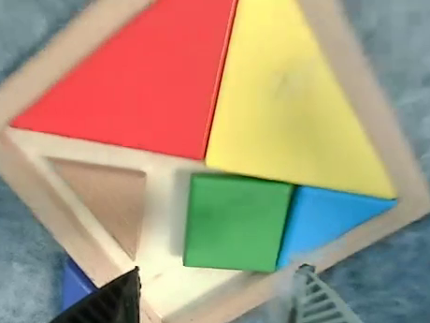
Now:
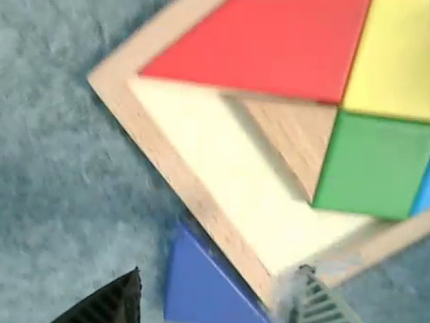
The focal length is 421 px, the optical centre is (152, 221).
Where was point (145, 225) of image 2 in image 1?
[40, 266]
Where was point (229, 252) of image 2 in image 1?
hidden
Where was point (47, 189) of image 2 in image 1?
out of view
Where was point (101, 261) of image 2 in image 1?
out of view
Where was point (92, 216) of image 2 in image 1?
out of view
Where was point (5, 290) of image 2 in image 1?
out of view
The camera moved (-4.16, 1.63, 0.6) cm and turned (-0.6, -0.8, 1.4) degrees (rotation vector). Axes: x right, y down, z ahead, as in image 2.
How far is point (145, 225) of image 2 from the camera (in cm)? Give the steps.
Match in image 1: (40, 266)
Lens distortion: small
Without the rotation = (40, 266) rotated by (0.6, 0.8, -1.4) degrees = (47, 264)
Disparity in x = 47 - 145 = -98 px
Pixels from centre = 47 - 152 = -105 px
Depth = (focal length * move right - pixels from centre * move ahead) / disparity = (421 * (-4.16) - (-105) * 0.6) / (-98) = (-1751.36 - (-63)) / (-98) = -1688.36 / (-98) = 17.2 cm
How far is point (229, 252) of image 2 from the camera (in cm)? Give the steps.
Match in image 1: hidden, so can't triangulate
Depth by eye: about 16.3 cm
